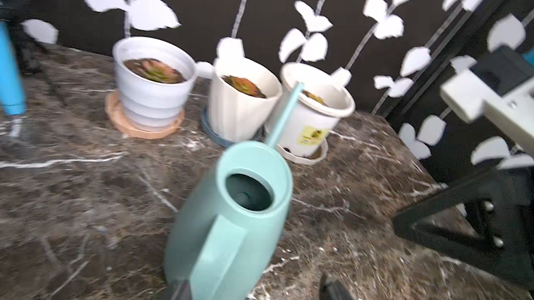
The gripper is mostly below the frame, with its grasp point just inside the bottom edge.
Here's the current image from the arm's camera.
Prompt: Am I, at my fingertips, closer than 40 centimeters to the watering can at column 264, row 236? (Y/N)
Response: Y.

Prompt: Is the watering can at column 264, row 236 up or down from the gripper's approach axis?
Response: Down.

